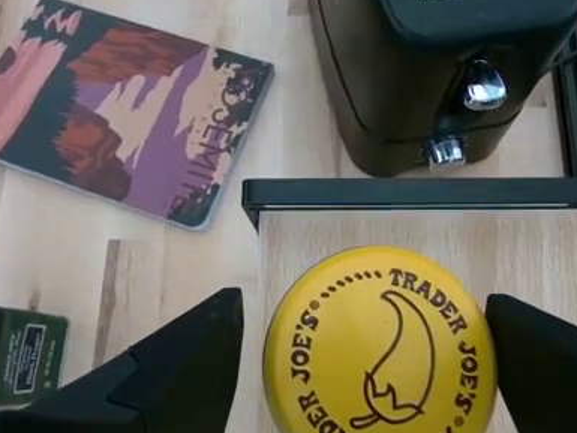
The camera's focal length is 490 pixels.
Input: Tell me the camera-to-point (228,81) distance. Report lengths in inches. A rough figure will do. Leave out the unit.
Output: 16
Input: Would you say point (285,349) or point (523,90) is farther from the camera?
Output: point (523,90)
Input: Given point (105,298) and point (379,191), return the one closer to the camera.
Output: point (379,191)
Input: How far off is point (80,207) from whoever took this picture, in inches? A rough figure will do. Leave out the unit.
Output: 15
